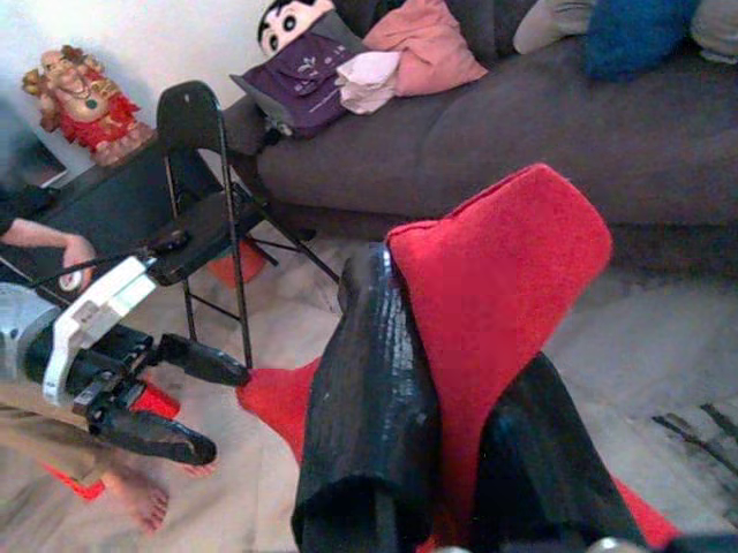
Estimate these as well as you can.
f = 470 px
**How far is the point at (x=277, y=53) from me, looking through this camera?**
Approximately 1138 millimetres.

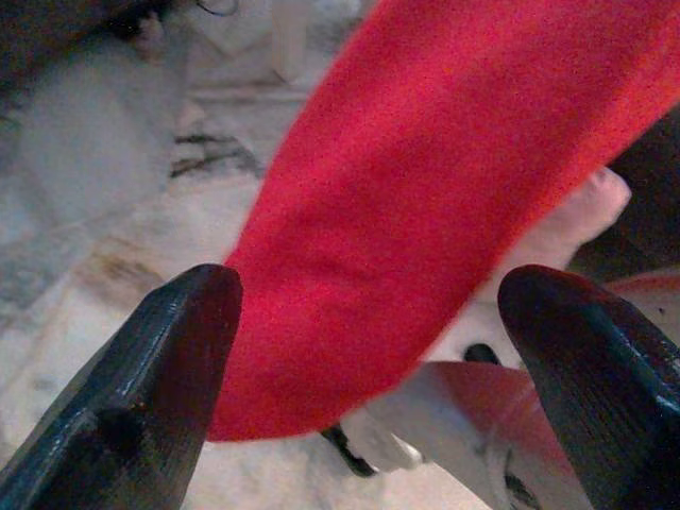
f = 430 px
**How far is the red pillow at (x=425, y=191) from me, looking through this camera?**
Approximately 101 millimetres.

